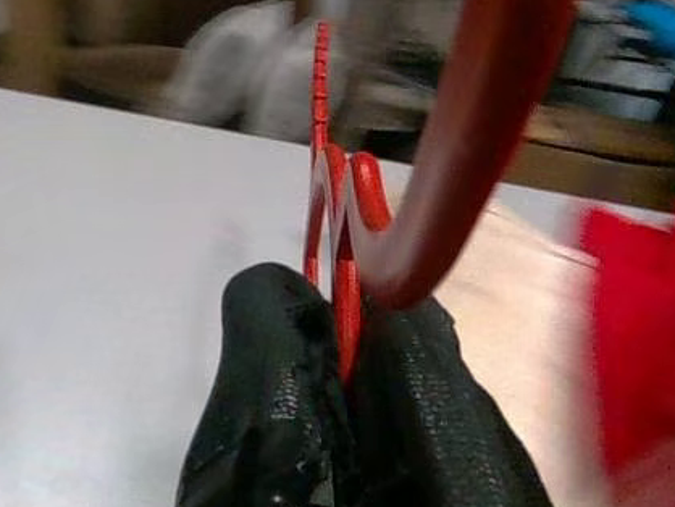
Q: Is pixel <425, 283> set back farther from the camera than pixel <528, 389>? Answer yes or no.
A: No
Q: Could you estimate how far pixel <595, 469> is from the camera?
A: Roughly 25.4 cm from the viewpoint.
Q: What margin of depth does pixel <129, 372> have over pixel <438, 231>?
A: About 21.6 cm further away.
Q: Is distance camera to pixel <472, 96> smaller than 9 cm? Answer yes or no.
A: Yes
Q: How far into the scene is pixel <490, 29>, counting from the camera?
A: Its depth is about 6.3 cm.
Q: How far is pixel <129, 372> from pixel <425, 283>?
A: I'd say 24.4 cm.
